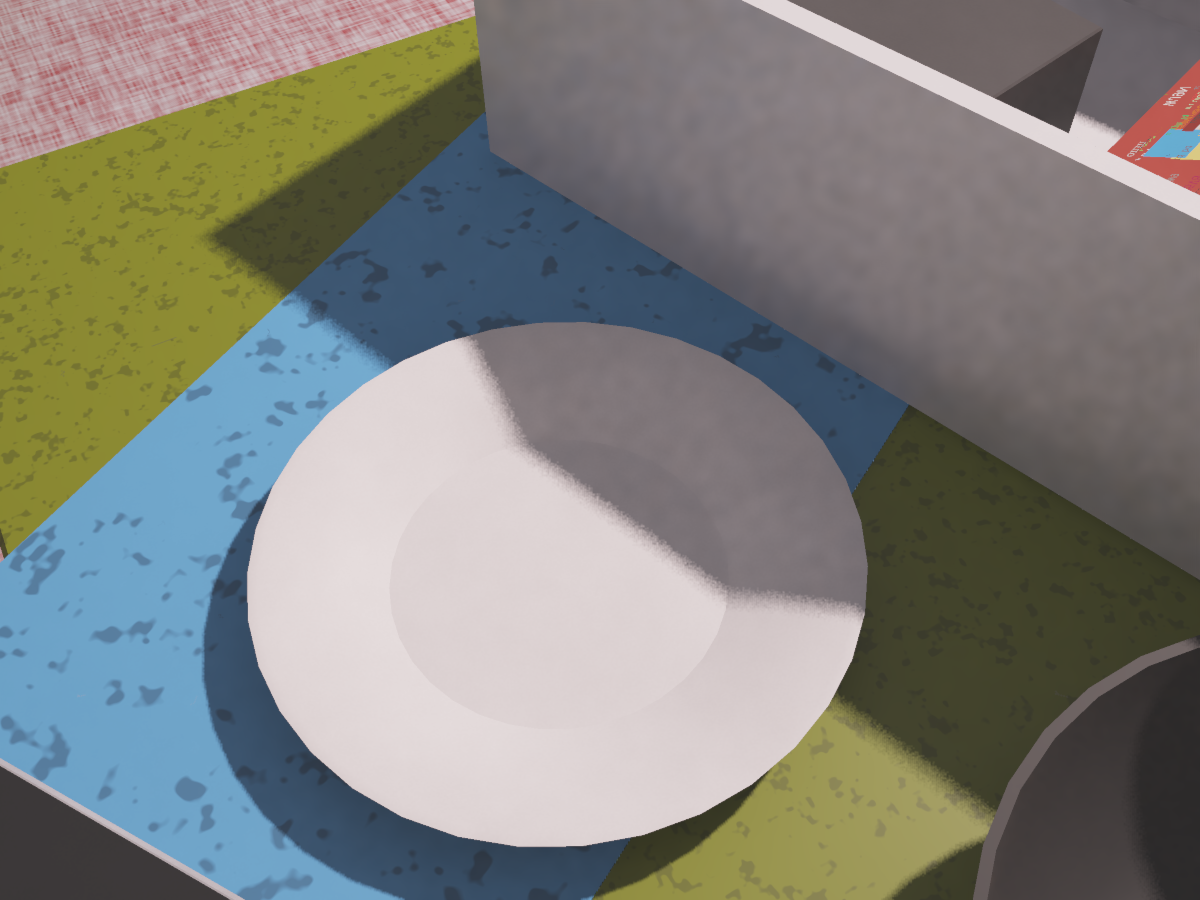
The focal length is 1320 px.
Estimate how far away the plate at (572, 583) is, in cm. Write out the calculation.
True size ≈ 18.0 cm
Endpoints: (248, 590), (866, 577)
Apparent size = √((866 − 248)² + (590 − 577)²) = 618 px
Depth = focal length × true size / apparent size = 1320 × 18.0 / 618 = 38.4 cm
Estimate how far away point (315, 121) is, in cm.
54.5
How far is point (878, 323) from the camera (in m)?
0.430
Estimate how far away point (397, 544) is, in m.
0.409
